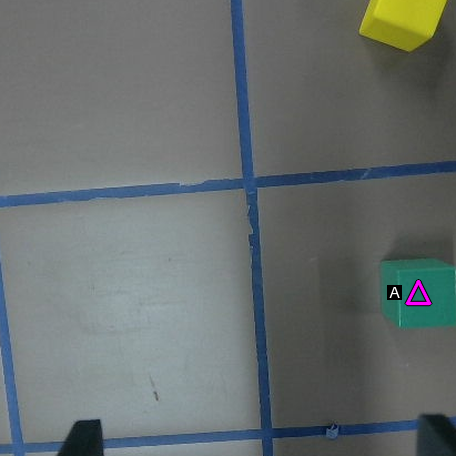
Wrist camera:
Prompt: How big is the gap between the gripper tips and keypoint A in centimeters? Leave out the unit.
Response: 29.9

